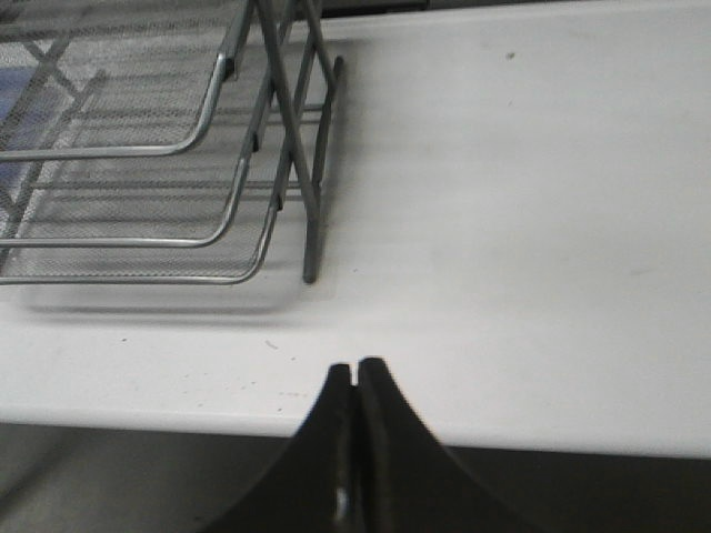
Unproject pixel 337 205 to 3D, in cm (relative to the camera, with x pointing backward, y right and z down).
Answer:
(-47.2, -1.3, -4.1)

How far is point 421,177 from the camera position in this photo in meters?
0.48

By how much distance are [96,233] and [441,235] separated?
11.83 inches

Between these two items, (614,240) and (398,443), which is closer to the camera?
(398,443)

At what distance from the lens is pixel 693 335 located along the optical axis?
365 mm

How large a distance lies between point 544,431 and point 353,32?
45.7 cm

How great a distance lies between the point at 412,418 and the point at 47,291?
469mm

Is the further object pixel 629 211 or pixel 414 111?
pixel 414 111

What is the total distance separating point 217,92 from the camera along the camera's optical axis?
30.0 centimetres

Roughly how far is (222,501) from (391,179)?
84.5cm

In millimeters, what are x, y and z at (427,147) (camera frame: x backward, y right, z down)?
(-496, 68, -96)

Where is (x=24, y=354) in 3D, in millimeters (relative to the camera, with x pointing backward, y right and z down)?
(-437, -259, 80)

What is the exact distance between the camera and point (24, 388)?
1.369 feet

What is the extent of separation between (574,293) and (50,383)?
394 mm

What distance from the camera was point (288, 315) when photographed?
0.42 meters

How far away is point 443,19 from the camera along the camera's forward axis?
59.7 centimetres

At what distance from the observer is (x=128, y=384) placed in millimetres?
404

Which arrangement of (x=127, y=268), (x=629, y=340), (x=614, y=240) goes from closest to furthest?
1. (x=629, y=340)
2. (x=614, y=240)
3. (x=127, y=268)

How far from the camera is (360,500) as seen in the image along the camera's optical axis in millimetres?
93

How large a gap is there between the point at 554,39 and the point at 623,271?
0.28 metres

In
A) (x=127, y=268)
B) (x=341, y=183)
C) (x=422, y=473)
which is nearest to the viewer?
(x=422, y=473)

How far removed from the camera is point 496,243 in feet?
1.40

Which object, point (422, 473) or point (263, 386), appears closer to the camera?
point (422, 473)
